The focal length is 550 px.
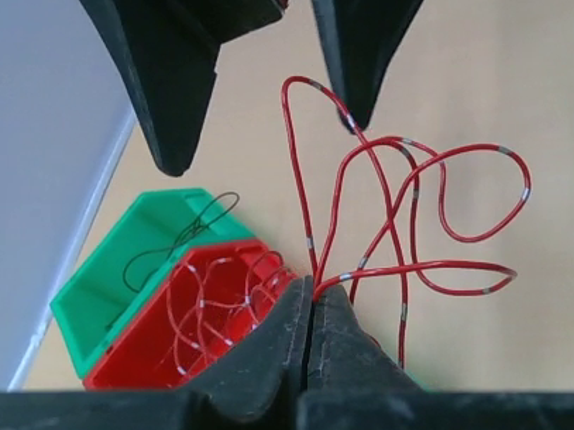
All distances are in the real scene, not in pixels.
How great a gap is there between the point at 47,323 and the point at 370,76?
642 millimetres

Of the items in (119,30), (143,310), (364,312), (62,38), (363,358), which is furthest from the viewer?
(62,38)

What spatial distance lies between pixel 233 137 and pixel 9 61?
308 mm

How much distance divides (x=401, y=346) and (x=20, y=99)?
59.2 centimetres

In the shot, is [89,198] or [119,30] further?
[89,198]

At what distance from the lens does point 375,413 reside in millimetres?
33

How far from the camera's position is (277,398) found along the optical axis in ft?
0.23

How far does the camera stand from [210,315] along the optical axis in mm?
476

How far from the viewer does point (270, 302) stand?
470mm

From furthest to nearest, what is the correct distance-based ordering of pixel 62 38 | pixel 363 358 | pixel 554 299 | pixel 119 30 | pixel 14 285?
1. pixel 62 38
2. pixel 14 285
3. pixel 554 299
4. pixel 119 30
5. pixel 363 358

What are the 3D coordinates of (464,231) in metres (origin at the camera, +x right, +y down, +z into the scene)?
(0.134, 0.013, 0.405)

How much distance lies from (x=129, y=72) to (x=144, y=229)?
0.35 m

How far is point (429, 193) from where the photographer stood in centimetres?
44.4

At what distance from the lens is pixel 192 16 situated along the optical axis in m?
0.25

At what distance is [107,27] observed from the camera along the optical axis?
0.22 m

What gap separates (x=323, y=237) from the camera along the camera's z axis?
1.604 ft

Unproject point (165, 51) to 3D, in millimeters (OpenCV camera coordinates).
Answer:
(-49, -67, 233)

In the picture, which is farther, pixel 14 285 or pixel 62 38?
pixel 62 38

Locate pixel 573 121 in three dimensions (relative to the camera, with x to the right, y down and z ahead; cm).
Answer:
(21.4, -7.0, 39.5)

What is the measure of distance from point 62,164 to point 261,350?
735mm

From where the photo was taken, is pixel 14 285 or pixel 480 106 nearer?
pixel 480 106

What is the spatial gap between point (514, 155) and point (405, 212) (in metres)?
0.10

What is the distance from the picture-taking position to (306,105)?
0.60m
